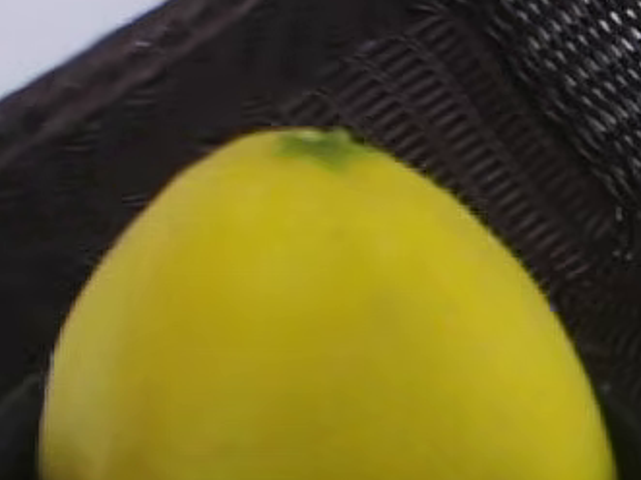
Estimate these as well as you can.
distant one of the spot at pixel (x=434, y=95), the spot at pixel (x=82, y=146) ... the spot at pixel (x=434, y=95)
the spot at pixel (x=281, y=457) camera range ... 9 centimeters
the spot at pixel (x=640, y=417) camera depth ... 11 centimeters
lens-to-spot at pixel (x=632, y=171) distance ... 40 centimeters
